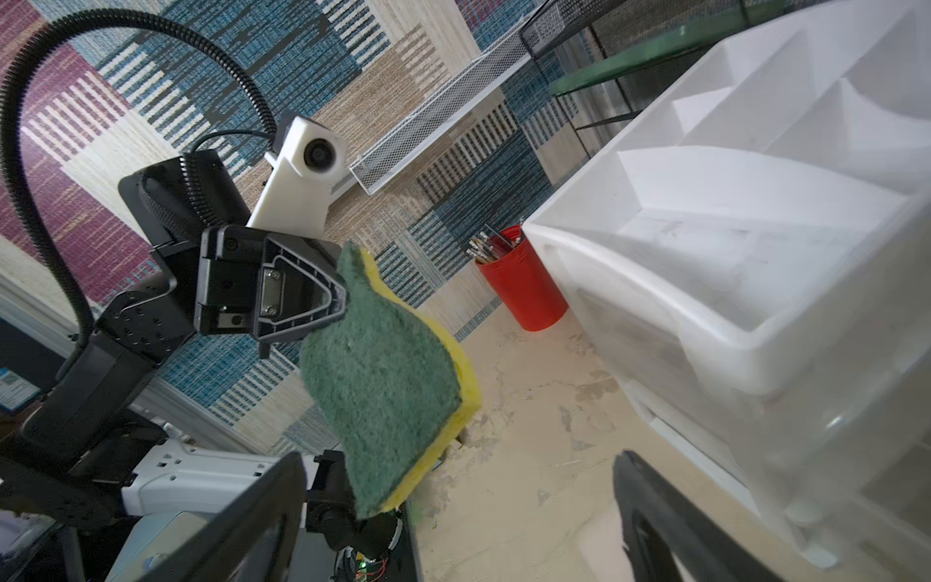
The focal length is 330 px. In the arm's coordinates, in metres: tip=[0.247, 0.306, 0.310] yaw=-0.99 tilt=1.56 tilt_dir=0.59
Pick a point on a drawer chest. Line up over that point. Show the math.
Drawer chest: pixel (730, 302)
Where the gripper would land: below the image
Error right in the image ≈ 0.123 m
Error up in the image ≈ 0.101 m
Image right, in the arm's axes = (cos(yaw), sin(yaw)) = (cos(-0.99), sin(-0.99)) = (0.549, -0.836)
Image up, in the arm's axes = (-sin(yaw), cos(yaw)) = (0.836, 0.549)
Move = error right × image right + error up × image up = 0.123 × (0.549, -0.836) + 0.101 × (0.836, 0.549) = (0.152, -0.047) m
Target = tip + move = (0.247, 0.306) + (0.152, -0.047) = (0.399, 0.259) m
Distance to move = √(0.152² + (-0.047)²) = 0.159 m
Lined up already (within 0.02 m)? 0.159 ≥ 0.02, so no
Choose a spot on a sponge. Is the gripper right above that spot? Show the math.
Sponge: pixel (383, 372)
Where the gripper would land: below the image
Error right in the image ≈ -0.040 m
Error up in the image ≈ 0.058 m
Image right, in the arm's axes = (cos(yaw), sin(yaw)) = (cos(-0.99), sin(-0.99)) = (0.549, -0.836)
Image up, in the arm's axes = (-sin(yaw), cos(yaw)) = (0.836, 0.549)
Move = error right × image right + error up × image up = -0.040 × (0.549, -0.836) + 0.058 × (0.836, 0.549) = (0.027, 0.065) m
Target = tip + move = (0.247, 0.306) + (0.027, 0.065) = (0.274, 0.371) m
Distance to move = √(0.027² + 0.065²) = 0.070 m
Lined up (within 0.02 m)? 0.070 ≥ 0.02, so no
